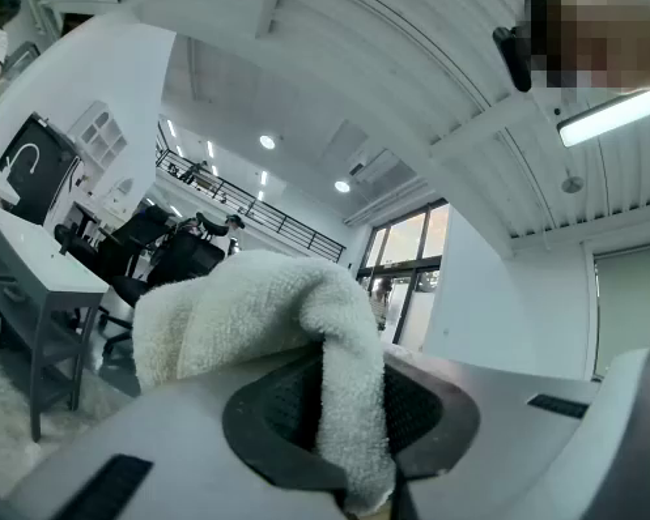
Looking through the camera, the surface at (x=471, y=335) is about 246 cm away.
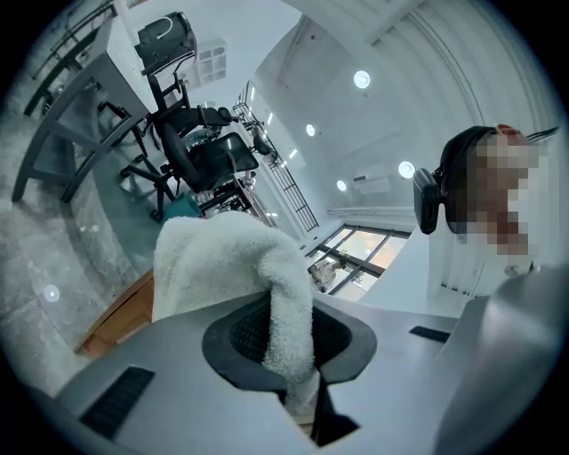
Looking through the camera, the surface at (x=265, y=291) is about 9 cm away.
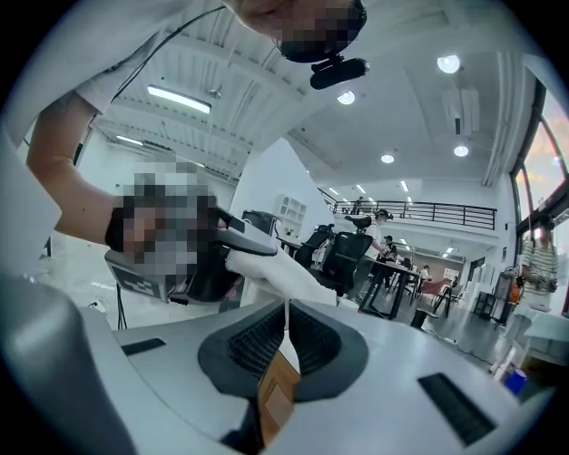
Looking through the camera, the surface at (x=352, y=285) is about 131 cm away.
